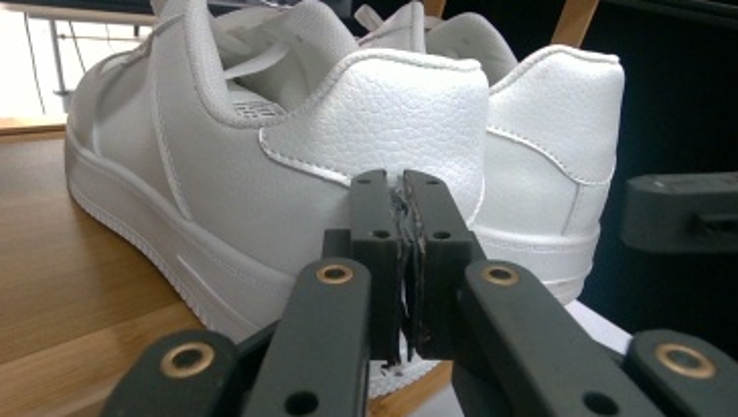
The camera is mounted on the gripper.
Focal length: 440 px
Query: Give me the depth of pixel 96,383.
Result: Roughly 13.4 centimetres.
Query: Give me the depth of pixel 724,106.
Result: Roughly 97.5 centimetres.
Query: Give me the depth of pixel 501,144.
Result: Roughly 16.2 centimetres.
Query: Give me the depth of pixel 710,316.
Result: Roughly 98.7 centimetres.
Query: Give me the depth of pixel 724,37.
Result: Roughly 96.4 centimetres.
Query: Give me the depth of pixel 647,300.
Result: Roughly 107.8 centimetres.
